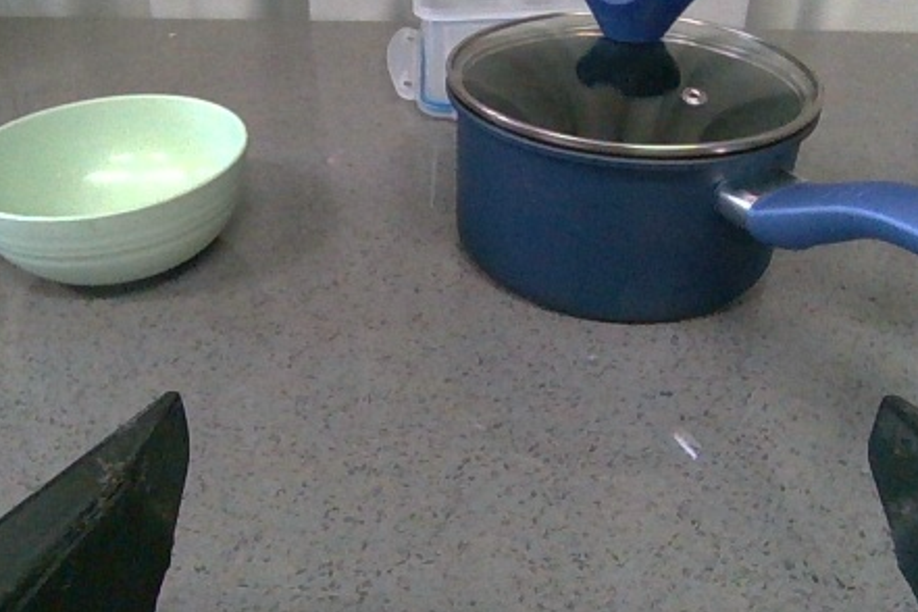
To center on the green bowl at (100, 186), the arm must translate left.
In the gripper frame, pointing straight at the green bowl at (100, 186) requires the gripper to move down.
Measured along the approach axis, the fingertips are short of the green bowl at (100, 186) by 12.2 inches.
